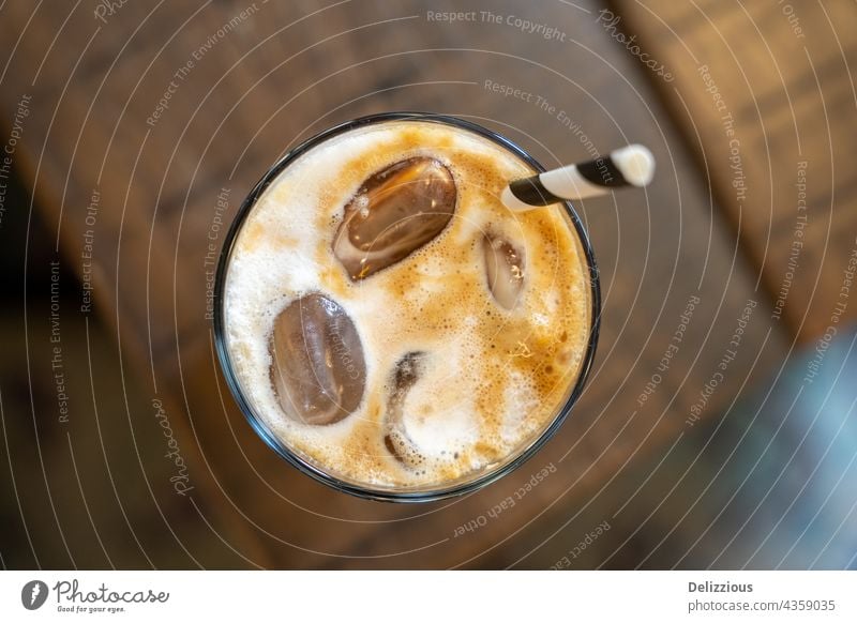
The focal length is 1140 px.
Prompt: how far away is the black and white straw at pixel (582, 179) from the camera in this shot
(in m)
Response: I'd estimate 0.220 meters.

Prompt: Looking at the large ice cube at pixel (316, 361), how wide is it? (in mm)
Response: Just about 20 millimeters.

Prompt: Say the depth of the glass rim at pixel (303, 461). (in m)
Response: It's 0.244 meters away.

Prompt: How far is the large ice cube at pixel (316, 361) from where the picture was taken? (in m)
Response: About 0.243 meters from the camera.

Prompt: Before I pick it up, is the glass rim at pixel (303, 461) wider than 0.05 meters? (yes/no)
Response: yes

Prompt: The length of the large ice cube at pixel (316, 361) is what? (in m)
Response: Around 0.028 meters, longest side.

